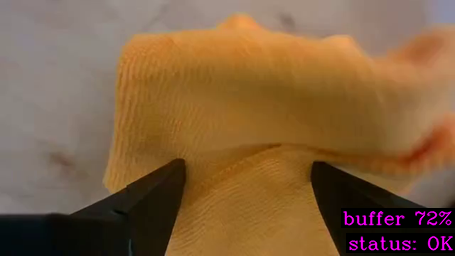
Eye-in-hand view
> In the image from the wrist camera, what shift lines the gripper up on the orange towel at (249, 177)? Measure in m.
0.001 to the left / 0.005 down
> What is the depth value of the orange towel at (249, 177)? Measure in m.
0.112
